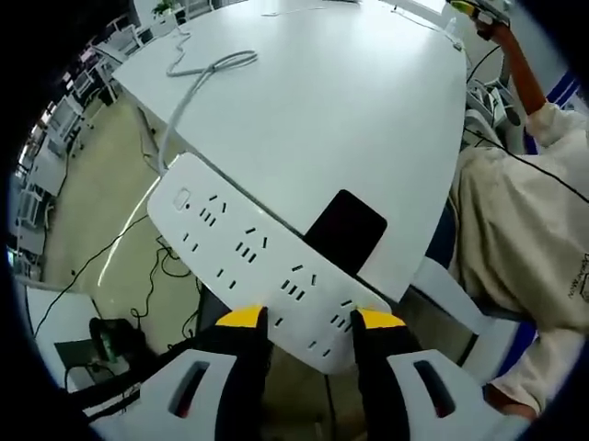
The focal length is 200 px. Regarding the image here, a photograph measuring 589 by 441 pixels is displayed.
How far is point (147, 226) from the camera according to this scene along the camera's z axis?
2.850 ft

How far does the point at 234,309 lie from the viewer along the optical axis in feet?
0.395

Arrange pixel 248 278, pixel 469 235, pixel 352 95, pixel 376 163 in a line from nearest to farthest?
1. pixel 248 278
2. pixel 376 163
3. pixel 352 95
4. pixel 469 235

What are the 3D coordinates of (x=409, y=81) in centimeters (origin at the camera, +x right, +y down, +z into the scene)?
(16.7, -22.9, 22.3)

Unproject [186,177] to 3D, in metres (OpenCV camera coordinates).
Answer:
(-0.105, -0.037, 0.141)

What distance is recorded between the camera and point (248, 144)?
0.543 ft

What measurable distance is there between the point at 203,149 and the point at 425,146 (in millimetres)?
240

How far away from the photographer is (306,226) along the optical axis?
0.148 metres

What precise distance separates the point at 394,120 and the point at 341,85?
0.080m

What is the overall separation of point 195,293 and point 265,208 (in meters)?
0.920

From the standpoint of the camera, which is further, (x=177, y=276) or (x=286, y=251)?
(x=177, y=276)

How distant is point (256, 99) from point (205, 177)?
0.115 m

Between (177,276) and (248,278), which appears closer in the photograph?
(248,278)

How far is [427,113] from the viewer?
200mm

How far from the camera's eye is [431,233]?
0.153m

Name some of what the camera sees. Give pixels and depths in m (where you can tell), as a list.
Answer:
- long white power strip [241,251]: 0.129 m
- white table [350,109]: 0.186 m
- black mounting bracket [347,230]: 0.149 m
- cream sleeve [558,123]

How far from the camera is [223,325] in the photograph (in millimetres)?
76

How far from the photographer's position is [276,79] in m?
0.198
